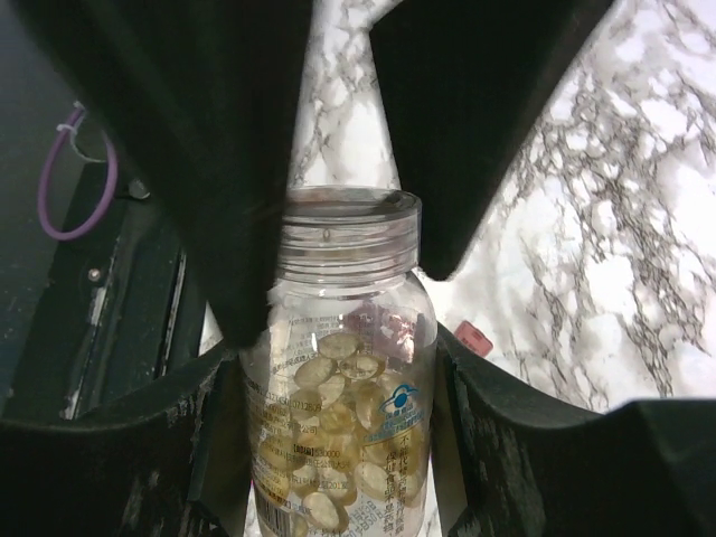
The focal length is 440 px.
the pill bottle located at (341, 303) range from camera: 9.2 centimeters.
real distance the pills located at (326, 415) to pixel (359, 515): 2.7 centimeters.
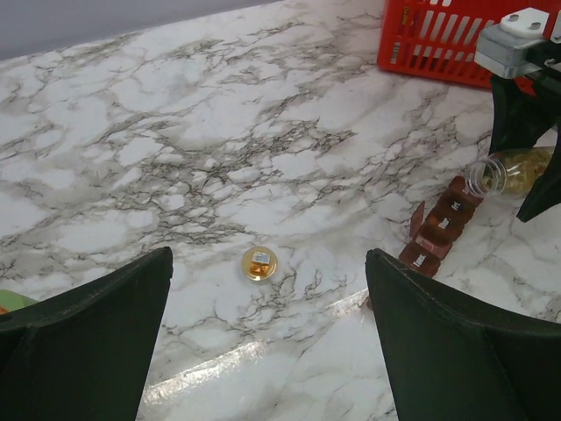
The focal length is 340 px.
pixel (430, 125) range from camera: 48.1 centimeters.
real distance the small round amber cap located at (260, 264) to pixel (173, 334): 11.2 centimeters.
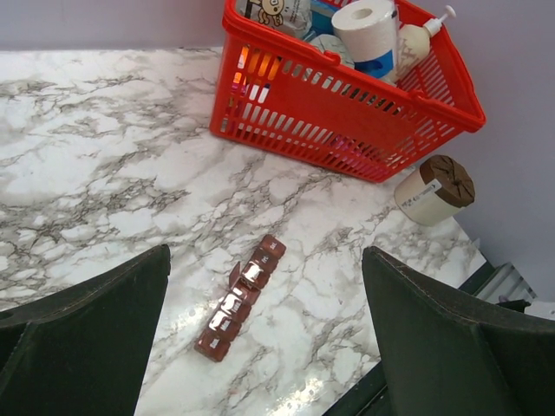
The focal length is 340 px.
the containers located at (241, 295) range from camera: 47.0 centimeters.
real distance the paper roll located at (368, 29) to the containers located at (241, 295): 48.5 centimeters.
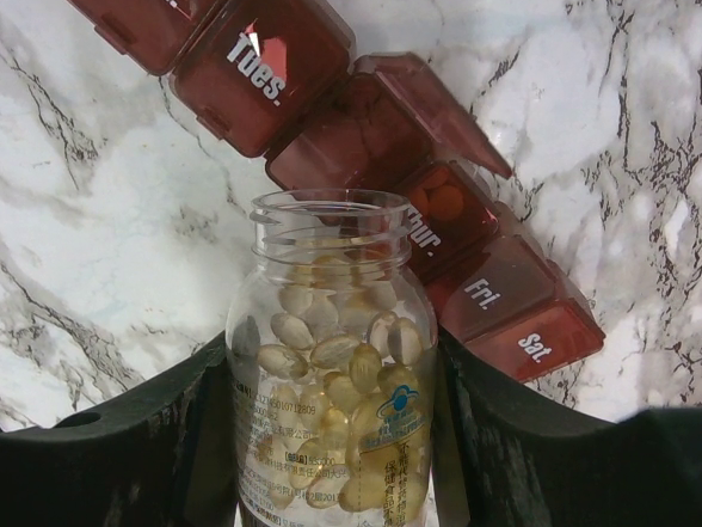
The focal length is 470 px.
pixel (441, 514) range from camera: 10.3 centimeters.
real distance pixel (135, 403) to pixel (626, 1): 14.2 centimeters.
